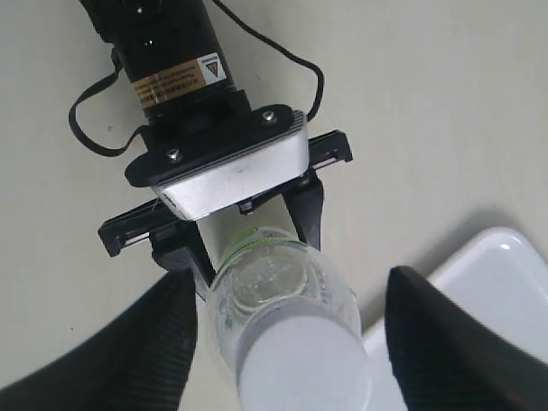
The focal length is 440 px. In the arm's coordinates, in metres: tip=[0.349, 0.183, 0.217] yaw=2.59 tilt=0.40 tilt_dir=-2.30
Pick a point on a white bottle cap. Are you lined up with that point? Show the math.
White bottle cap: at (308, 371)
Where the gripper would land: (277, 267)
Gap right in the picture: about 0.006 m
Gap up in the picture: about -0.021 m
Picture right, in the arm's axes = (cos(yaw), sin(yaw)) = (cos(2.59), sin(2.59)) = (-0.852, 0.524)
Picture up, in the arm's axes = (-sin(yaw), cos(yaw)) = (-0.524, -0.852)
Move = gap right * picture right + gap up * picture up = 0.006 * (-0.852, 0.524) + (-0.021) * (-0.524, -0.852) = (0.006, 0.021) m
Target = tip + move = (0.349, 0.183) + (0.006, 0.021) = (0.355, 0.204) m
Distance to move = sqrt(0.006^2 + 0.021^2) = 0.022 m
Lined up (within 0.02 m)? 0.022 >= 0.02, so no
